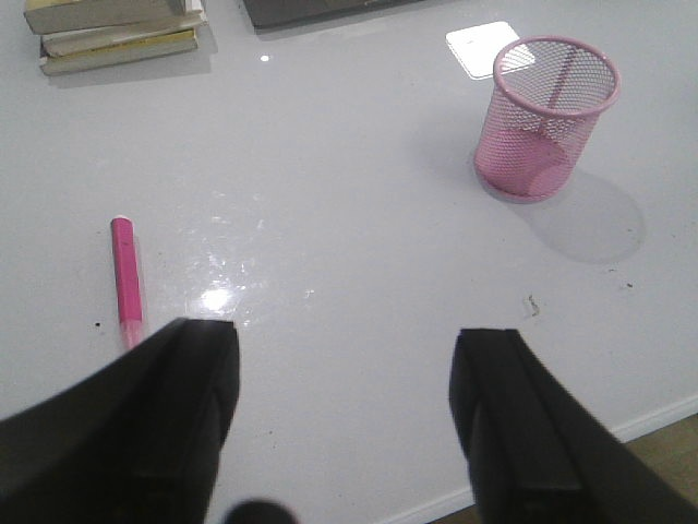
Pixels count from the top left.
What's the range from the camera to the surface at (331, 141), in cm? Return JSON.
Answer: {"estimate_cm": 48.5}
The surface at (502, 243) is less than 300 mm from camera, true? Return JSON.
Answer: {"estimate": false}
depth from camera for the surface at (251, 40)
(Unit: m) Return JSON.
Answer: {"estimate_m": 0.569}
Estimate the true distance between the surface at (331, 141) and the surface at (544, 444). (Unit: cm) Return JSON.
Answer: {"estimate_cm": 42.3}
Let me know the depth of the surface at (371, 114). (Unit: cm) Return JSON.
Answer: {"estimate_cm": 50.5}
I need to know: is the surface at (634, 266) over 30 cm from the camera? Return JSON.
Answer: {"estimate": true}
